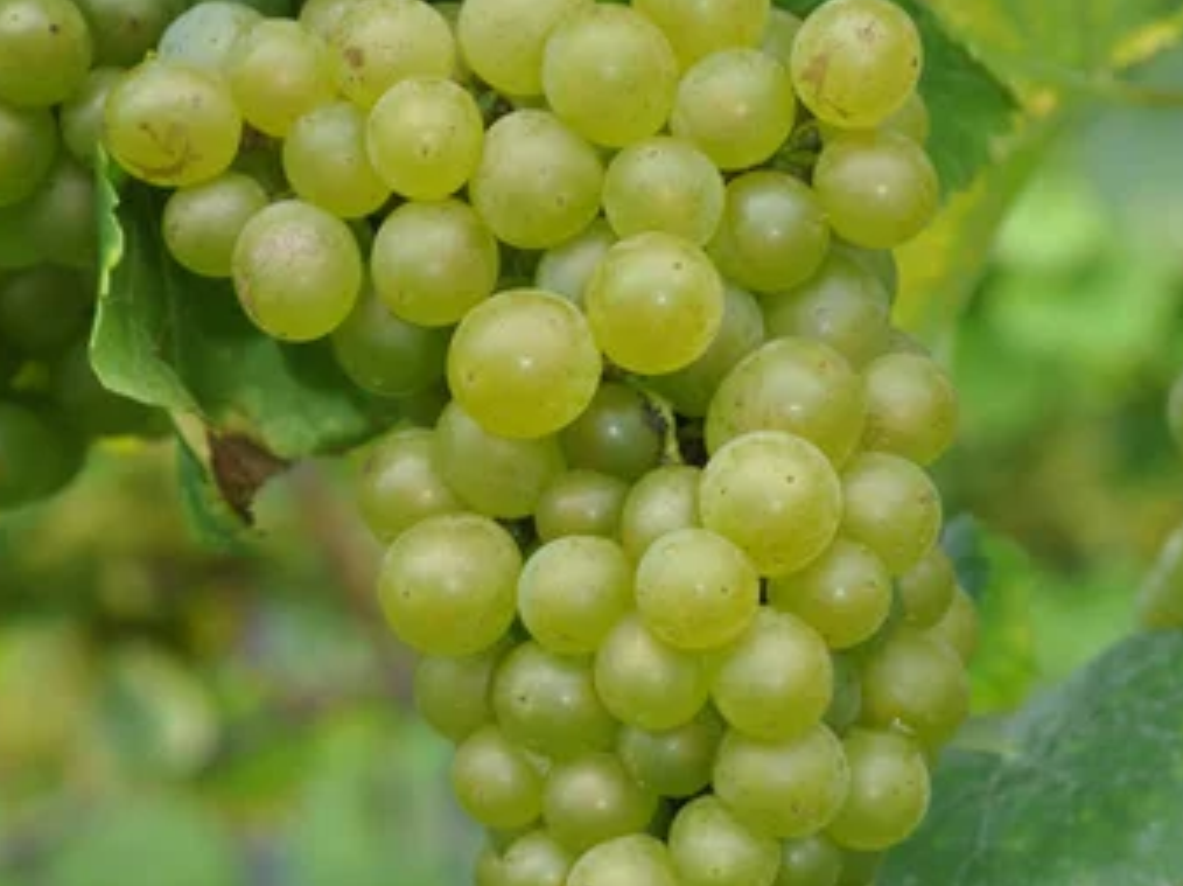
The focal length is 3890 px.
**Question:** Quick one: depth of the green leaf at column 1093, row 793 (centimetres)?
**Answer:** 44.6 cm

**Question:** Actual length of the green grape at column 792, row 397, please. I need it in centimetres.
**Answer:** 1.4 cm

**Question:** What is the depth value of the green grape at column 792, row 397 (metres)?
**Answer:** 0.356 m

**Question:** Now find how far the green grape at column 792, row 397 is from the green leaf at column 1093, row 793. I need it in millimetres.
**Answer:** 105 mm

